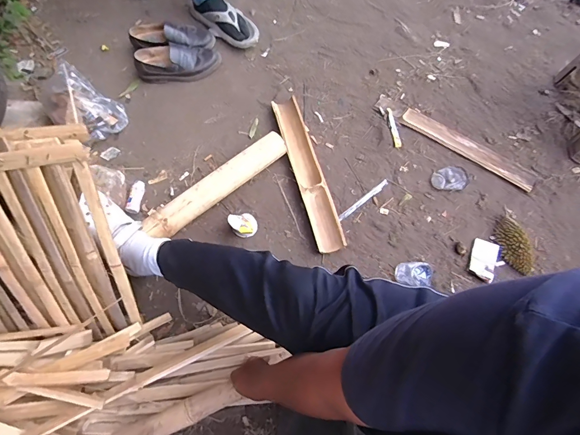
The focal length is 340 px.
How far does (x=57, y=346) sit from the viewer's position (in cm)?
71.9

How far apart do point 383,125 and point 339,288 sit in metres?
0.730

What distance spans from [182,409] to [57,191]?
19.91 inches

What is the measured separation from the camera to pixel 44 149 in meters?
0.562

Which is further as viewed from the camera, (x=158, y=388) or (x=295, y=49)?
(x=295, y=49)

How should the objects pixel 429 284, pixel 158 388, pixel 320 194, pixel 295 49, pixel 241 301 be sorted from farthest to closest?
pixel 295 49 → pixel 320 194 → pixel 429 284 → pixel 158 388 → pixel 241 301

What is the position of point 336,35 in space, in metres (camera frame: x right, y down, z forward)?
(0.170, -0.657, 1.231)

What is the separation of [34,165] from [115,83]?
673 mm

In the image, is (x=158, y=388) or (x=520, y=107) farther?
(x=520, y=107)

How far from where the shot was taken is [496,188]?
1.000m

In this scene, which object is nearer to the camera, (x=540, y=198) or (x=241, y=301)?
(x=241, y=301)

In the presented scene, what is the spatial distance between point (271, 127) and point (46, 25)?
2.953ft

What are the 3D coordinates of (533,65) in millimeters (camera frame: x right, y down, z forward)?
(854, -535, 1196)

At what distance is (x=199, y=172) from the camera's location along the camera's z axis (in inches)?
39.72

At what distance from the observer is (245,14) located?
1237 millimetres

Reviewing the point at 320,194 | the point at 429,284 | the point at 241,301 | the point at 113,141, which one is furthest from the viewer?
the point at 113,141

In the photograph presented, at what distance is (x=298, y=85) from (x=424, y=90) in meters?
0.421

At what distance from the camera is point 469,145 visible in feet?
3.428

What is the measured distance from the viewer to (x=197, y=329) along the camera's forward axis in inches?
32.35

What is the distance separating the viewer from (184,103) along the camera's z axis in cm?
113.3

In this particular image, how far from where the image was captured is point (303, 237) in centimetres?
94.4

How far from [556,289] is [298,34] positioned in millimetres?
1258

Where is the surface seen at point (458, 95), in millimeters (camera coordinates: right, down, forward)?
(564, -409, 1142)
